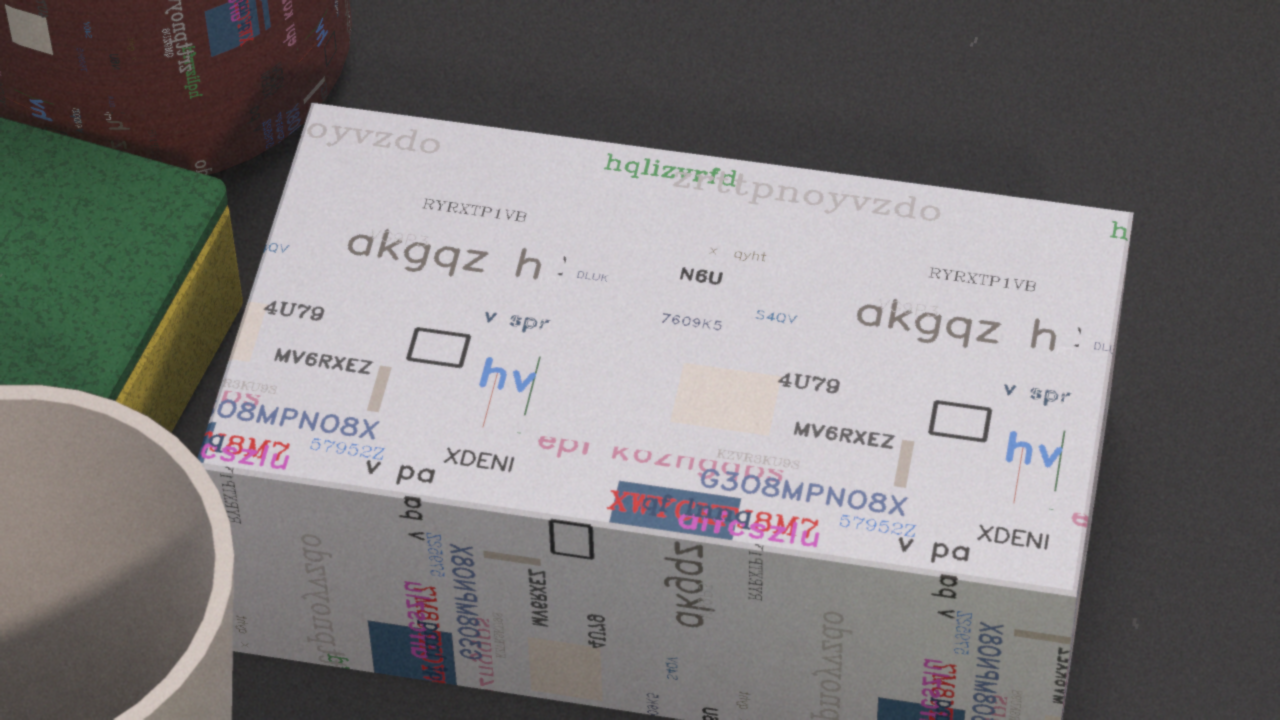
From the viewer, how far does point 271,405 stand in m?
0.73

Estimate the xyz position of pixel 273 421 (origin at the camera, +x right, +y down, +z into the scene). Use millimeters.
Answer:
(-68, 11, 733)

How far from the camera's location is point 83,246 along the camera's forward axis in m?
0.79

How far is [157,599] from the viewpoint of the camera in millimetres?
700

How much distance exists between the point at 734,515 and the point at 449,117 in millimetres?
174

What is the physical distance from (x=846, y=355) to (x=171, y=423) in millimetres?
150

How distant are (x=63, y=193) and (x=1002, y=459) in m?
0.20

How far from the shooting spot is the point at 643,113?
0.86 metres

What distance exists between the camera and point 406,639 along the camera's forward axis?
2.493 ft

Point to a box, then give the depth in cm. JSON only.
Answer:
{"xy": [666, 427], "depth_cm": 73.1}

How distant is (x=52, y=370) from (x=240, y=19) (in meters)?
0.09

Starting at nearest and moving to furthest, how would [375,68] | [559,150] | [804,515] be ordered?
[804,515] < [559,150] < [375,68]

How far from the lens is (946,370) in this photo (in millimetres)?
738

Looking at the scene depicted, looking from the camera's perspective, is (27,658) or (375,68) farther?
(375,68)

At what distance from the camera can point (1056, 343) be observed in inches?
29.19

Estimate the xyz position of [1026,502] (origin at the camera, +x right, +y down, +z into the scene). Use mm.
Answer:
(70, 26, 719)

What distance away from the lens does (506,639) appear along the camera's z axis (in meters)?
0.75

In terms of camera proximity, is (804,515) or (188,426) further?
(188,426)
